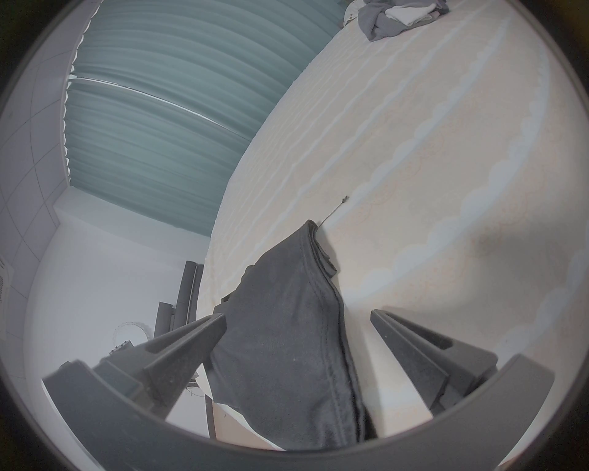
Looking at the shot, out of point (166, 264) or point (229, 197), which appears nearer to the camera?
point (229, 197)

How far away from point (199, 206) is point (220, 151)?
2.715 ft

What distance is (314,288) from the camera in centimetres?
13.3

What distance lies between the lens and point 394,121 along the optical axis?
123 millimetres

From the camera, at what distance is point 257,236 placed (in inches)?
12.00

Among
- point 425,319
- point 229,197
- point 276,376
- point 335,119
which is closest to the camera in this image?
point 425,319

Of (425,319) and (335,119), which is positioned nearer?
(425,319)

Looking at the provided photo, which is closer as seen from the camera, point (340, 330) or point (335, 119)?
point (340, 330)

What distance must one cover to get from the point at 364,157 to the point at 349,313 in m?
0.145

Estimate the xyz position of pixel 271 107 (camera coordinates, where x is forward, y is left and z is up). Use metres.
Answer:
(1.165, 0.202, 1.125)

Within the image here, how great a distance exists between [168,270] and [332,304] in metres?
2.719

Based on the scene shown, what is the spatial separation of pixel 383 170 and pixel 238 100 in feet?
5.101

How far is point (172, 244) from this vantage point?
6.203 feet

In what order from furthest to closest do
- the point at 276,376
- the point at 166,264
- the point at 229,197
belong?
the point at 166,264, the point at 229,197, the point at 276,376

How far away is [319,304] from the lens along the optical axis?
0.126 m

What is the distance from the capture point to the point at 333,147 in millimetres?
194

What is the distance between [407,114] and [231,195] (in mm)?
815

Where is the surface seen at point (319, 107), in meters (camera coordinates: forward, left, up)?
(0.282, -0.054, 0.272)

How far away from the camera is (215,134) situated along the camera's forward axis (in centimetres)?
126.1

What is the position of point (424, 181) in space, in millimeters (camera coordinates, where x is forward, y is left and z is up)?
(91, -93, 39)

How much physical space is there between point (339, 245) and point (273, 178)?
0.840ft

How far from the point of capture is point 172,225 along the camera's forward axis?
2.006 metres

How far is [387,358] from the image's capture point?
0.244ft
